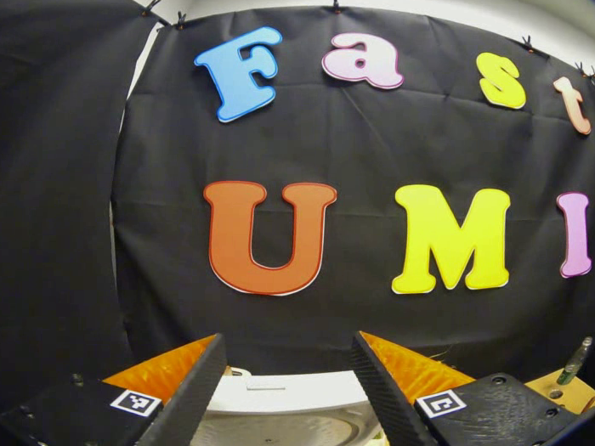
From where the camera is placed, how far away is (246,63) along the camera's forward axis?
2.070 ft

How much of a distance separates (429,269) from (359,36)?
76.4 centimetres

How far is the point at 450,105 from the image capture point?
1.937 ft

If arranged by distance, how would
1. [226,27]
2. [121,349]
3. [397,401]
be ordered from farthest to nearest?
[226,27] > [121,349] > [397,401]

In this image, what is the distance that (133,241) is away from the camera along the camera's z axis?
598mm

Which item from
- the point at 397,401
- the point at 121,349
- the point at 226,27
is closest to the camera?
the point at 397,401

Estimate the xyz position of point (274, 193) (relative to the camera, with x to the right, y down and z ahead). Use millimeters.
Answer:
(-55, -79, 626)

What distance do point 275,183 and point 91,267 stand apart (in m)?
0.519

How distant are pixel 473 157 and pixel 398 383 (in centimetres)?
70.7

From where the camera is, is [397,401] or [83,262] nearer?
[397,401]

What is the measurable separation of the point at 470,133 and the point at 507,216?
0.272 metres

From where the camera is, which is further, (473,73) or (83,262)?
(473,73)

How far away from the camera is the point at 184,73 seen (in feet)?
2.115

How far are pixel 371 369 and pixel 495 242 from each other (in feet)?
2.157

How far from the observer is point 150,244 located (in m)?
0.606

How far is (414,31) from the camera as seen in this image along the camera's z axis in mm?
585

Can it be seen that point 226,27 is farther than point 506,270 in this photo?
Yes

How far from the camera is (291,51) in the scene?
634 millimetres

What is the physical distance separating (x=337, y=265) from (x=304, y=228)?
122 millimetres

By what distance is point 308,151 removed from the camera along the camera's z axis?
62.8 centimetres

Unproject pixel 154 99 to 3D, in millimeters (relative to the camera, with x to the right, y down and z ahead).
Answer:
(-416, -403, 629)

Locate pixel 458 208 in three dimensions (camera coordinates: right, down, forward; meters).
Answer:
(0.401, -0.040, 0.590)

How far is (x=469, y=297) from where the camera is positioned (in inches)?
22.00
